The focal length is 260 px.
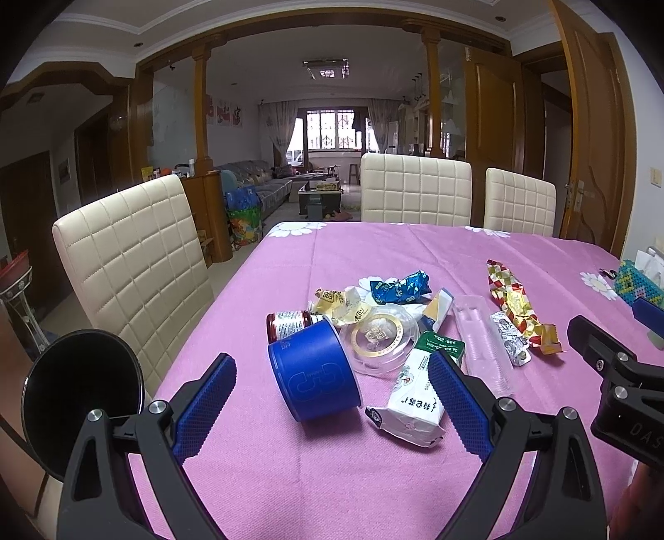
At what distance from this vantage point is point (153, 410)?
0.197 ft

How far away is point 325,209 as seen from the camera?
3316 mm

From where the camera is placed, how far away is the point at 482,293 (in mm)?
360

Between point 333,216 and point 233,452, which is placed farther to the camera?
point 333,216

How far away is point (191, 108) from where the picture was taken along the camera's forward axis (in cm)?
224.8

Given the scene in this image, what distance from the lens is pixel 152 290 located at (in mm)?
448

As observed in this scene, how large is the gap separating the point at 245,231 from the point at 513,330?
265.3cm

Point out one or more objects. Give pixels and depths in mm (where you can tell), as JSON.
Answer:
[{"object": "blue tub", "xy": [314, 376], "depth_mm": 176}, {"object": "white carton", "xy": [415, 401], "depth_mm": 172}, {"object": "small red-capped bottle", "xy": [289, 325]}]

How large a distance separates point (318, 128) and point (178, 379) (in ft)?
18.81

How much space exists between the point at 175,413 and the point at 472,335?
314 millimetres

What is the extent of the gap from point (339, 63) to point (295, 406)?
4262 mm

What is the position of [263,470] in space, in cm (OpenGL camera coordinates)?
(-5.3, -14.5, -15.3)

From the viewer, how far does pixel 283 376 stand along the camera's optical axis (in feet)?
0.57

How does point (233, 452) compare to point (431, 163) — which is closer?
point (233, 452)

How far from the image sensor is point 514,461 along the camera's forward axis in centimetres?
4.1

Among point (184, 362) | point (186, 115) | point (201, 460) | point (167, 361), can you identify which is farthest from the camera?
point (186, 115)

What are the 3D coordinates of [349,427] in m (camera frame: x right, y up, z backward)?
(0.014, -0.122, -0.190)

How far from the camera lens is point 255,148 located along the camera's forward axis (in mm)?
4794
